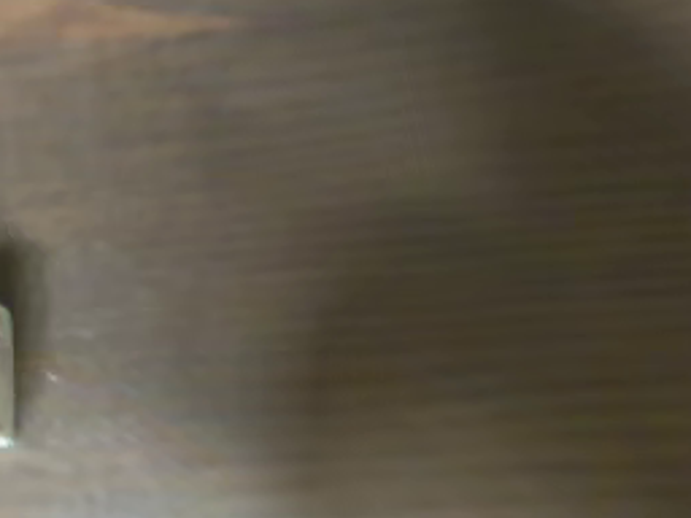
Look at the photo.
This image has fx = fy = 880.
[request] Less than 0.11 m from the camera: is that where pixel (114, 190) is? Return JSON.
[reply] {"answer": false}
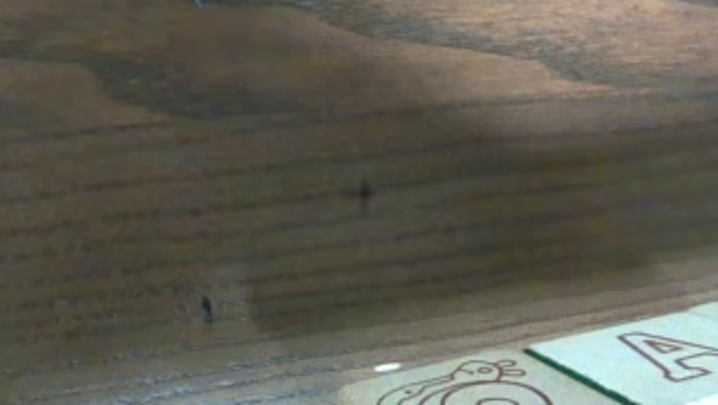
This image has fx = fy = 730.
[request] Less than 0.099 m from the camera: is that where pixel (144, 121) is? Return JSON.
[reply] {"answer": false}
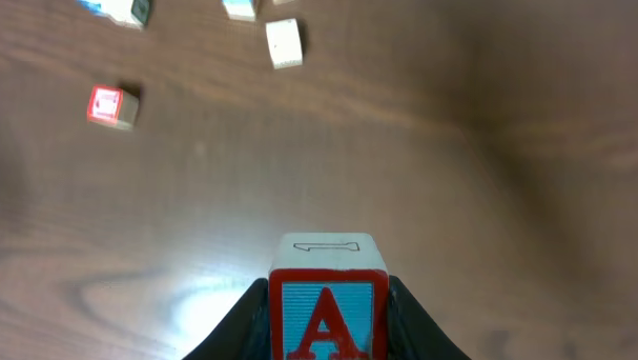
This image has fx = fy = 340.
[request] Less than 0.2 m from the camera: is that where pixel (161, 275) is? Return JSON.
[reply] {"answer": false}
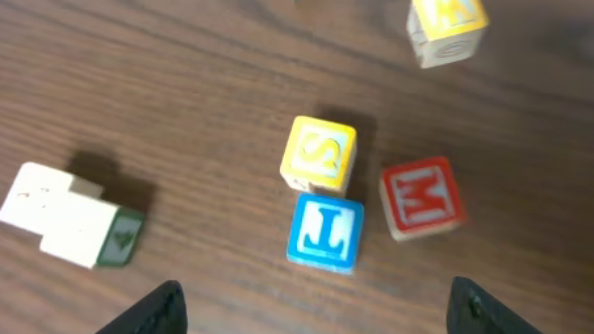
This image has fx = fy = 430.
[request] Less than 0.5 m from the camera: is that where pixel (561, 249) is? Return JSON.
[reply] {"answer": true}
